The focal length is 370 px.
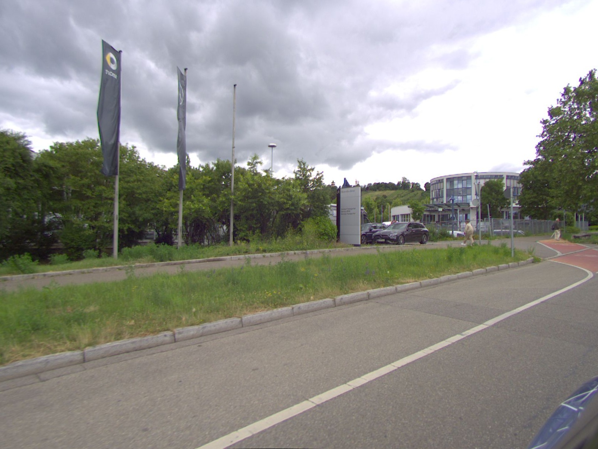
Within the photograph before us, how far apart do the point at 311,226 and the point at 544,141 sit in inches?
1348

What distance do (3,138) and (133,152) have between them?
19.4 feet

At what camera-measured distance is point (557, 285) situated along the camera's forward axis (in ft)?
31.2

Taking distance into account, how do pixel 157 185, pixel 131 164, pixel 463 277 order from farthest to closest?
1. pixel 157 185
2. pixel 131 164
3. pixel 463 277

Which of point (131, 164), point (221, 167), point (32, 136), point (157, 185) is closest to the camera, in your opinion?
point (32, 136)

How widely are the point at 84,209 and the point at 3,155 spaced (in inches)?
225

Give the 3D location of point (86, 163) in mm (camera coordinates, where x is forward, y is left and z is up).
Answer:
(15122, 9005, 2467)

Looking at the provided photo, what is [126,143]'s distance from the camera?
1817cm

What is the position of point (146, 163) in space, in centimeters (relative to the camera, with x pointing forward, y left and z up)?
(1848, 780, 299)

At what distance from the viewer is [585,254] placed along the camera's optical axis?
19.0 meters

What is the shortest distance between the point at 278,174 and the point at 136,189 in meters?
6.90

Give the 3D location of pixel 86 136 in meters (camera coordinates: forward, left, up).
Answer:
(16.52, 9.82, 3.90)

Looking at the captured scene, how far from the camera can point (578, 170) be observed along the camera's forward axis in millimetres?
34700

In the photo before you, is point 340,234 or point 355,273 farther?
point 340,234

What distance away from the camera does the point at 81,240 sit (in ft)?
51.2

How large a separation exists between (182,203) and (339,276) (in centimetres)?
871

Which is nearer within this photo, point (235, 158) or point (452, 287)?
point (452, 287)

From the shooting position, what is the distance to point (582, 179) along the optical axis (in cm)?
3453

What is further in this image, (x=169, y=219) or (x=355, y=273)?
(x=169, y=219)

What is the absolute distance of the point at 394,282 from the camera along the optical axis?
27.6 ft

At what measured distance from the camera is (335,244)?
721 inches

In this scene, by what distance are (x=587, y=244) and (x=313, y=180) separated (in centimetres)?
1944

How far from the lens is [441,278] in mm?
9712
